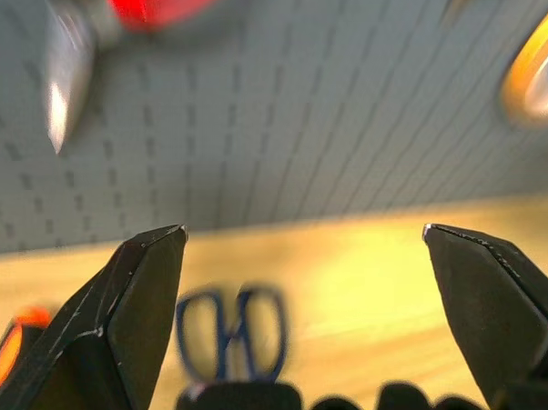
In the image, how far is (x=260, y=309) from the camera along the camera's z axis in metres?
0.304

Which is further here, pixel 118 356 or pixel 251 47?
pixel 251 47

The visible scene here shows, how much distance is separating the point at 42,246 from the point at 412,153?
31.3 centimetres

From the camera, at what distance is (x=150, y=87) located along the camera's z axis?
0.191 metres

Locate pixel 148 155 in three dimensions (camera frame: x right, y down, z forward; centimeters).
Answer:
(-8.0, -3.2, 23.0)

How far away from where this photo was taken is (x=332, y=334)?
0.304 meters

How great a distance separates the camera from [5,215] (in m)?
0.248

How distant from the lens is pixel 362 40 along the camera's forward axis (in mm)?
198

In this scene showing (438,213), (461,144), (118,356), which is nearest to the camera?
(118,356)

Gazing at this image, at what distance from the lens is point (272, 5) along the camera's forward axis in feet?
0.561

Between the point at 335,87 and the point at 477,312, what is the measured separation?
0.170m

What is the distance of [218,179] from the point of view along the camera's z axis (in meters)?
0.265

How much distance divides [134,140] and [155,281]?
15.9 cm

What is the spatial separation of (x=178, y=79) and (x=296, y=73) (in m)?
0.065

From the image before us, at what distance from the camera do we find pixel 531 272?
0.235 ft

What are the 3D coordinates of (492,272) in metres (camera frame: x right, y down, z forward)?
(0.047, 0.015, 0.076)

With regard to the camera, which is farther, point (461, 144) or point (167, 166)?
point (461, 144)

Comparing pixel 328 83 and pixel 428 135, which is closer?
pixel 328 83

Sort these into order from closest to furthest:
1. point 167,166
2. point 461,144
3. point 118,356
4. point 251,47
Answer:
point 118,356 → point 251,47 → point 167,166 → point 461,144

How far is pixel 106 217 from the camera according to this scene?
27.2 cm

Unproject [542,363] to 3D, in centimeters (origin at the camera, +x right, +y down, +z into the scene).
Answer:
(4.8, 2.9, 6.3)

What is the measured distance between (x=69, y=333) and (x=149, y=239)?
0.029 m

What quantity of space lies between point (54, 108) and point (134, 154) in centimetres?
5.2
